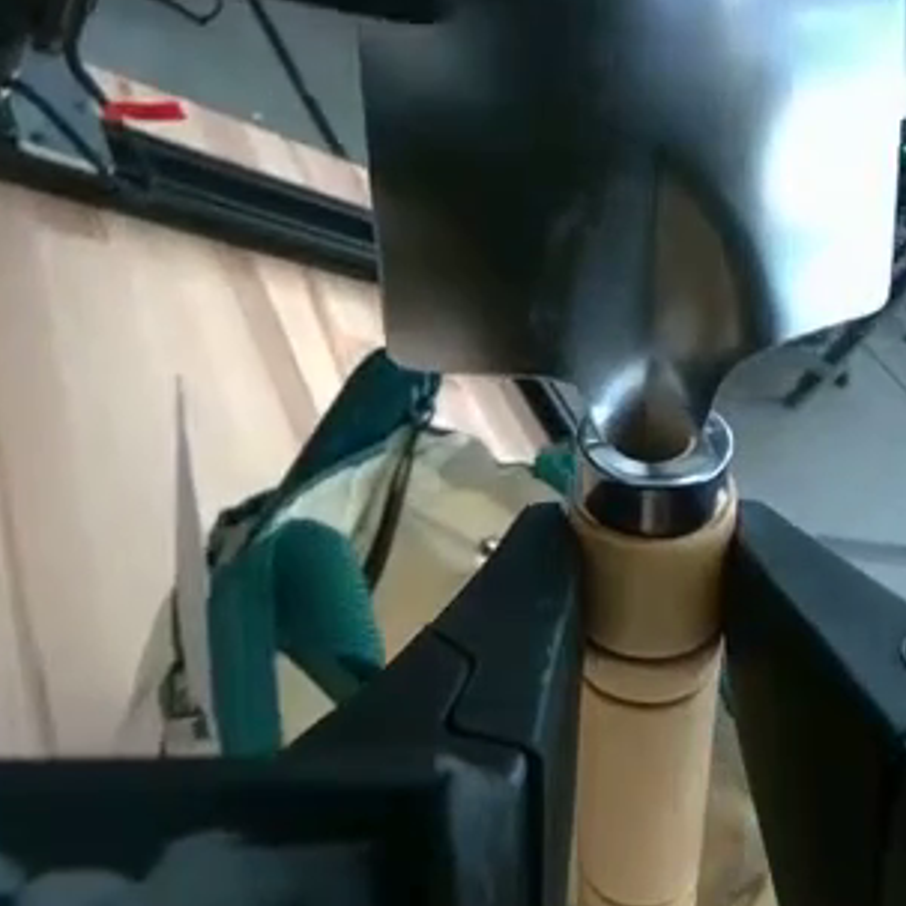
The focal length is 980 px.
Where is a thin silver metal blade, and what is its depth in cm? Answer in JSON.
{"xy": [632, 124], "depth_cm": 7.5}
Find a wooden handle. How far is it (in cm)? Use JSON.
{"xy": [653, 659], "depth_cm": 9.4}
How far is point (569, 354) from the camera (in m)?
0.084
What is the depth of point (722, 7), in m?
0.073
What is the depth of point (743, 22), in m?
0.074
